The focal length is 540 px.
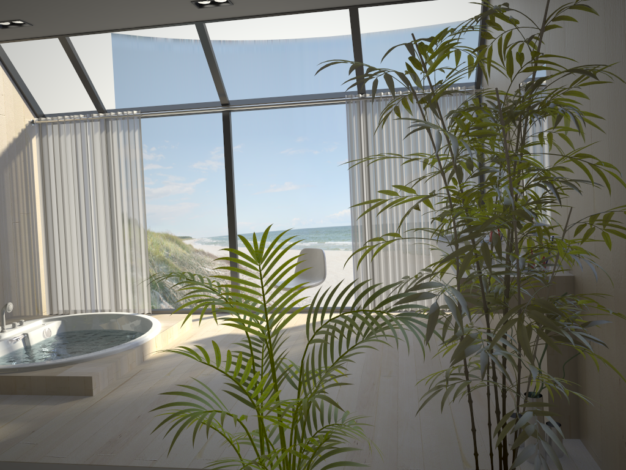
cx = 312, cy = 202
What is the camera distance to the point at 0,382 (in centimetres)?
350

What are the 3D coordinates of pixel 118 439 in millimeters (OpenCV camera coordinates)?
(-995, 1215, 2774)

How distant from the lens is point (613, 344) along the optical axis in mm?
2085

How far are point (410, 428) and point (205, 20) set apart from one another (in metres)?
3.70

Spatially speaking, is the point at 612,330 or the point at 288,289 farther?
the point at 288,289

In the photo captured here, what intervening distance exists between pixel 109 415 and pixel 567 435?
7.97ft

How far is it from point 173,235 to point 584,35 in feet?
45.3

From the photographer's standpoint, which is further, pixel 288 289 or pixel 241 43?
pixel 241 43

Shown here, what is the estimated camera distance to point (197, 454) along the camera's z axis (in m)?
2.58

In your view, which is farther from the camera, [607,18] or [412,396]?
[412,396]

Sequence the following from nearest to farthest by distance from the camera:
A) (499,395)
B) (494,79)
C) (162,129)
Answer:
(499,395) < (494,79) < (162,129)

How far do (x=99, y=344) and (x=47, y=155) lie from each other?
2.30 m

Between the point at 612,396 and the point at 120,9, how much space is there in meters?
4.24

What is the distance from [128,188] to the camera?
5527mm

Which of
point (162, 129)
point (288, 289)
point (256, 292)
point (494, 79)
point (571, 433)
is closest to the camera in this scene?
point (256, 292)

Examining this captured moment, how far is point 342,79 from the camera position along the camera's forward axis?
15.5m

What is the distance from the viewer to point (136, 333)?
15.8 ft

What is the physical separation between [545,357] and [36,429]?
8.80 ft

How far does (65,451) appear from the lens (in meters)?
2.67

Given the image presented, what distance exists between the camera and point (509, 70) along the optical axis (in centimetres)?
123

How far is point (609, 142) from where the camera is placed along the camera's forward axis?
2.04 m

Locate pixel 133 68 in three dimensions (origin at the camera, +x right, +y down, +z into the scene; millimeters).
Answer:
(-4812, -3580, 14513)

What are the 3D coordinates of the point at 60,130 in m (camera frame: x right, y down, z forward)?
(-2.63, -0.75, 5.62)
